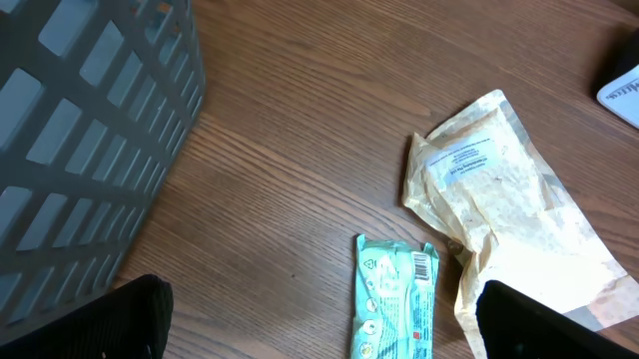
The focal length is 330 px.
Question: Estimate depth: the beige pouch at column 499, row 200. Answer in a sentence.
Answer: The camera is separated from the beige pouch at column 499, row 200 by 28.9 cm.

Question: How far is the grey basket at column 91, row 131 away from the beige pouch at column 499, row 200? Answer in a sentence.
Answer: The distance separating the grey basket at column 91, row 131 and the beige pouch at column 499, row 200 is roughly 30.4 cm.

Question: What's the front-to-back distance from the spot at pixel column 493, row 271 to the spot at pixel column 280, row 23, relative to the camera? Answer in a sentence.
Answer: The spot at pixel column 280, row 23 sits deeper in the scene than the spot at pixel column 493, row 271, by 7.8 cm.

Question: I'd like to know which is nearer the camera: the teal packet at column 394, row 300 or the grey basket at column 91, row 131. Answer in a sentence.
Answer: Looking at the teal packet at column 394, row 300 and the grey basket at column 91, row 131, what sits nearer the lens is the grey basket.

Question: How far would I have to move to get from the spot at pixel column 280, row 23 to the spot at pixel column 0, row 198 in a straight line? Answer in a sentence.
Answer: A straight line from the spot at pixel column 280, row 23 to the spot at pixel column 0, row 198 would be 30.6 cm long.

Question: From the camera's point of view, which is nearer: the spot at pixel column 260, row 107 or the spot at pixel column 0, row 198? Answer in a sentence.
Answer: Of the spot at pixel column 260, row 107 and the spot at pixel column 0, row 198, the lower depth value goes to the spot at pixel column 0, row 198.

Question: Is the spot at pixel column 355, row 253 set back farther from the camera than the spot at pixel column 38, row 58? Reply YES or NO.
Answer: YES

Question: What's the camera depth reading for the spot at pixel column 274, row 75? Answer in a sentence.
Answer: The camera is separated from the spot at pixel column 274, row 75 by 34.1 cm.

